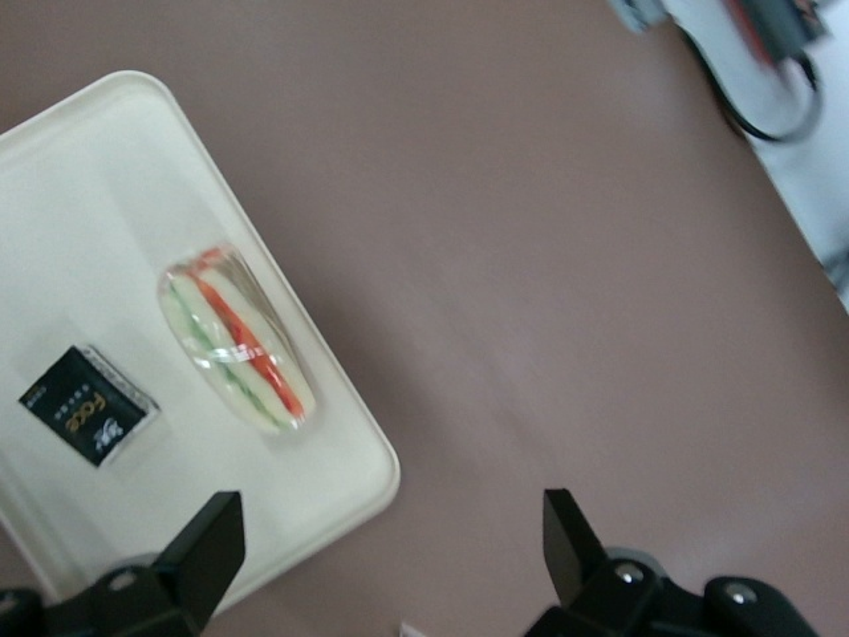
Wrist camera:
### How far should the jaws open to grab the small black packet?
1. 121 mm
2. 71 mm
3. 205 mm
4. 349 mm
2.

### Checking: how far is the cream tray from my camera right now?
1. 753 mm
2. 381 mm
2.

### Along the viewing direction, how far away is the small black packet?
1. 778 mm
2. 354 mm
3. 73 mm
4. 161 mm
2.

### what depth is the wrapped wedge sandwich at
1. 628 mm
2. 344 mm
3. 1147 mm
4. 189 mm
2.

